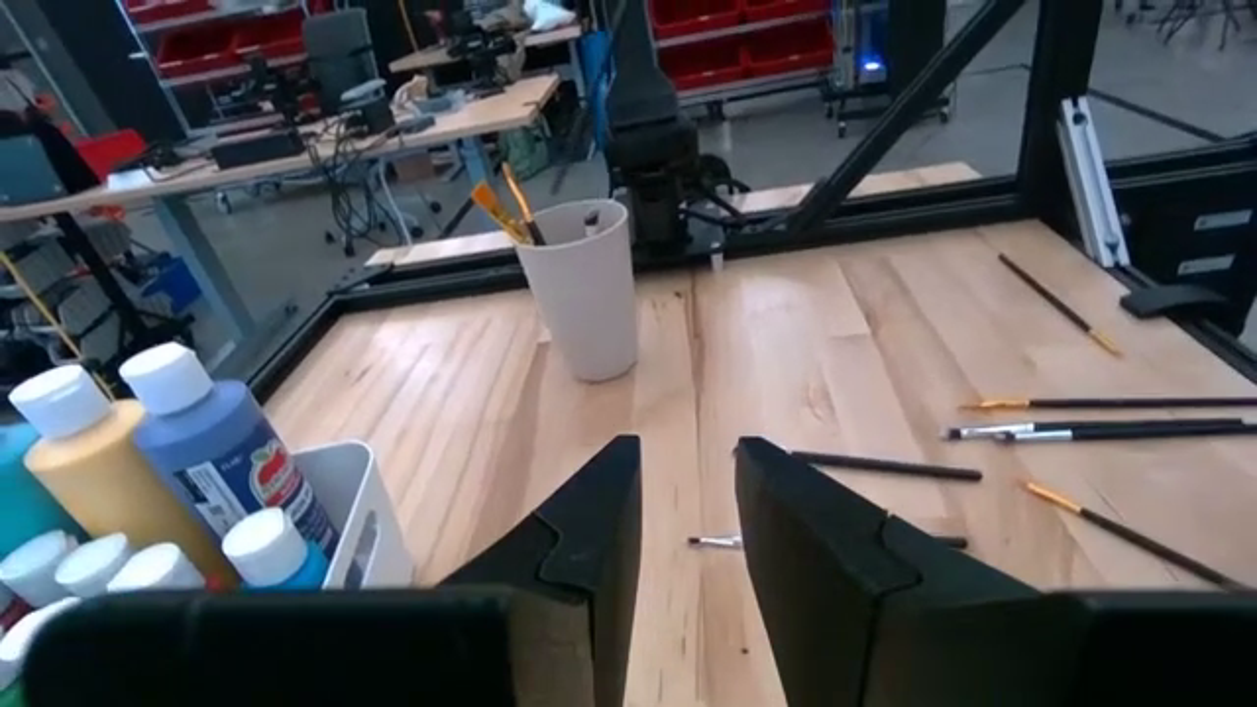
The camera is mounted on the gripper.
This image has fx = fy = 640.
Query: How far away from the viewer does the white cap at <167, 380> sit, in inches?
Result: 10.6
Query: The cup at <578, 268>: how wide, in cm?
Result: 7.1
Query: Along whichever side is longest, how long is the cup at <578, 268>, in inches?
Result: 5.4
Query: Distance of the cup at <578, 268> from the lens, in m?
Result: 0.433
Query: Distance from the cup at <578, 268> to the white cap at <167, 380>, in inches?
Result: 9.5
